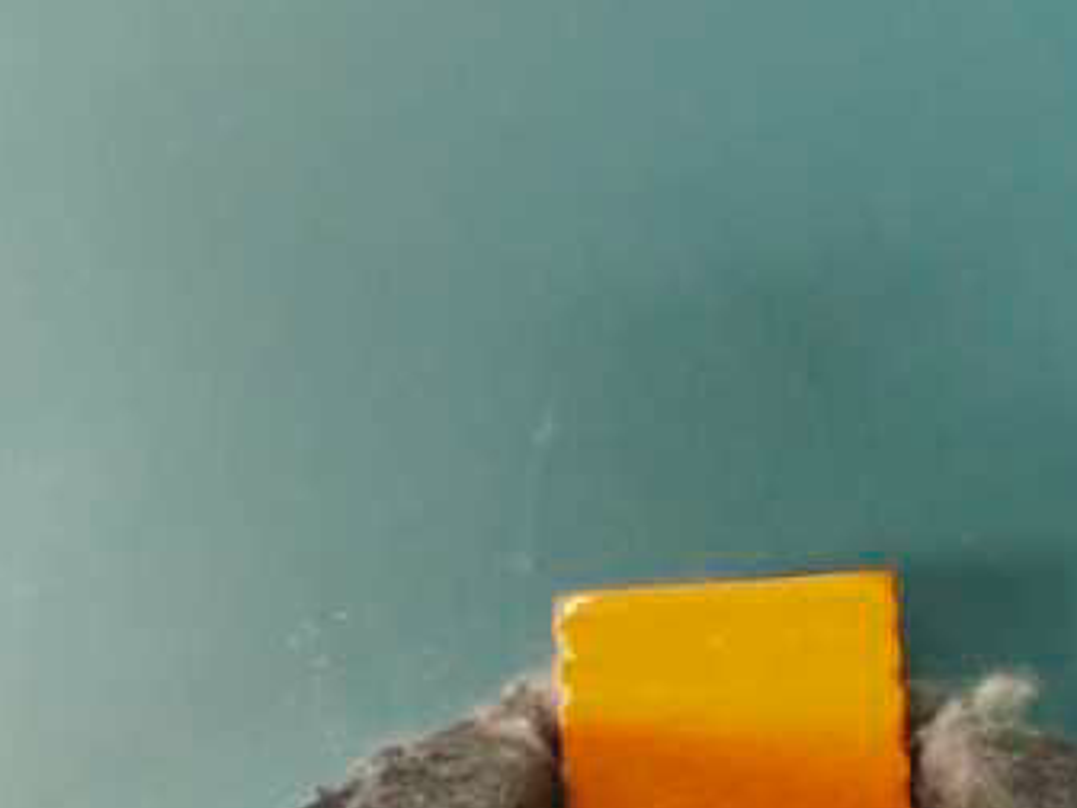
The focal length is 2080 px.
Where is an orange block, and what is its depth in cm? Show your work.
Location: (735, 755)
Endpoints: (567, 762), (905, 737)
Size in pixels = √((905 − 567)² + (762 − 737)²) = 339 px
Physical size ≈ 2.2 cm
Distance from the camera = focal length × physical size / size in pixels = 2080 × 2.2 / 339 = 13.5 cm
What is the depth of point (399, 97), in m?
0.16
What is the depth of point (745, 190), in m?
0.16
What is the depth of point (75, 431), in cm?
16.3
